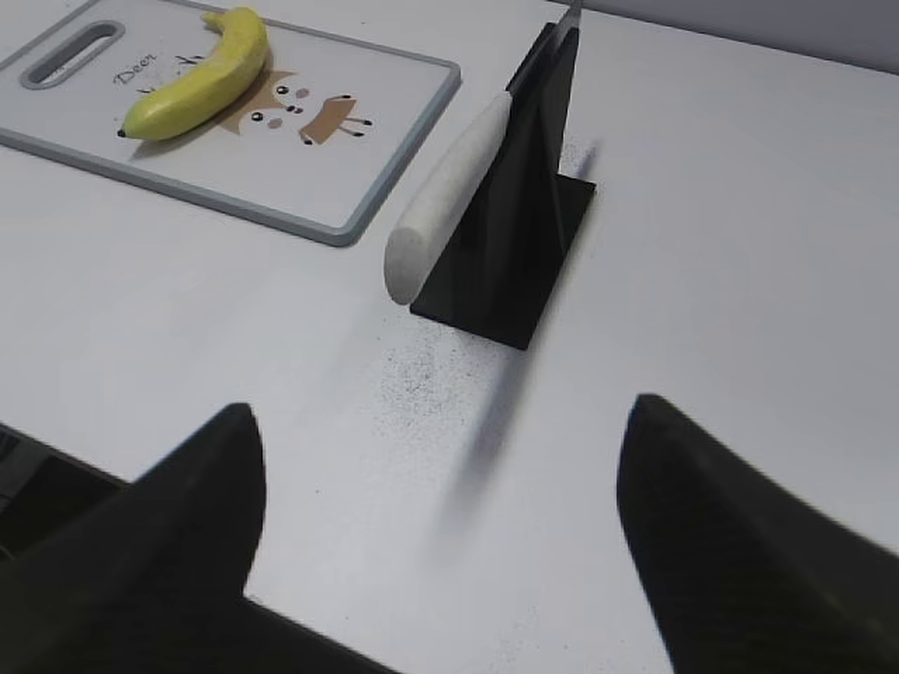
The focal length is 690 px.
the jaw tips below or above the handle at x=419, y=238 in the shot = below
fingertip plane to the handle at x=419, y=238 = 6.0 inches
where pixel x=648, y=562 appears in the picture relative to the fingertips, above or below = below
